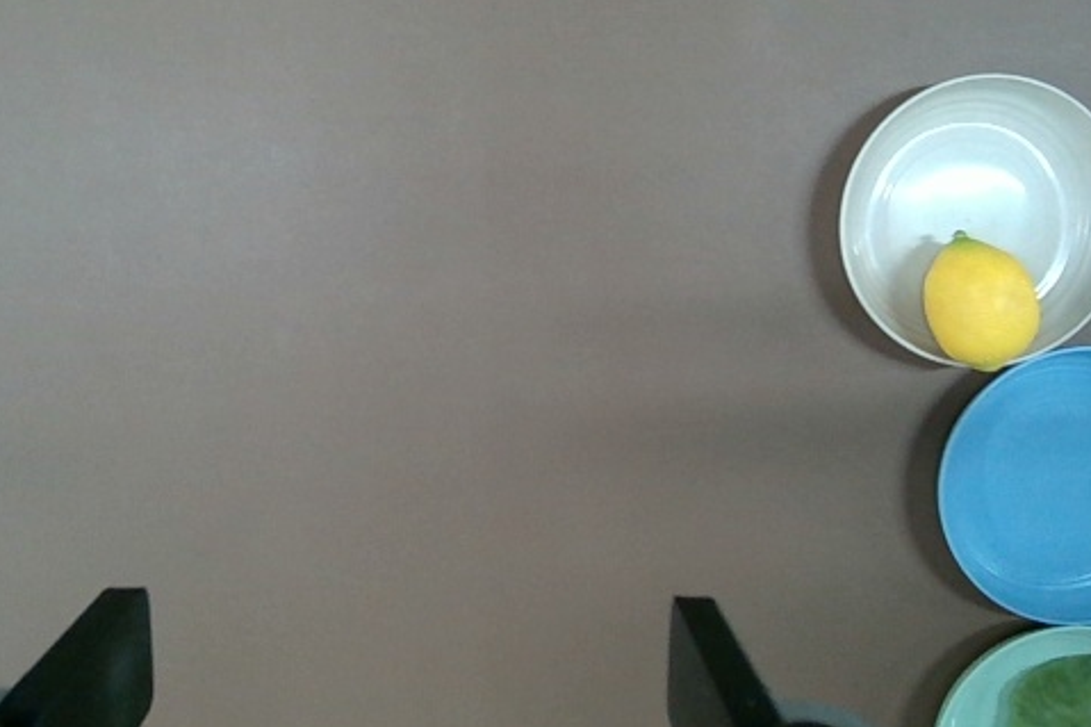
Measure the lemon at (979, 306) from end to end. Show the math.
Physical span ≈ 7.4 cm
Edges: (957, 358), (1004, 252)
Span in pixels = sqrt((1004 - 957)^2 + (358 - 252)^2) = 116 px
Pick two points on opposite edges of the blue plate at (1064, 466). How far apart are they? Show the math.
Physical span ≈ 19.8 cm
Edges: (1063, 349), (1063, 623)
Span in pixels = 623 - 349 = 274 px
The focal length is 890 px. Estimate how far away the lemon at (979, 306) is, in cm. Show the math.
Depth = focal length * physical span / span in pixels = 890 * 7.4 / 116 = 56.8 cm
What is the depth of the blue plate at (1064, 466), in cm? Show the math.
Depth = focal length * physical span / span in pixels = 890 * 19.8 / 274 = 64.3 cm
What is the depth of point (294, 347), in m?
0.62
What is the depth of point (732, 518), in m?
0.63
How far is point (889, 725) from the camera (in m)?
0.65
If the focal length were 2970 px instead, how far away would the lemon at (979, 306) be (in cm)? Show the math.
Depth = focal length * physical span / span in pixels = 2970 * 7.4 / 116 = 189.5 cm
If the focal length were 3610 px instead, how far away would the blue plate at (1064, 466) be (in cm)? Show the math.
Depth = focal length * physical span / span in pixels = 3610 * 19.8 / 274 = 260.9 cm
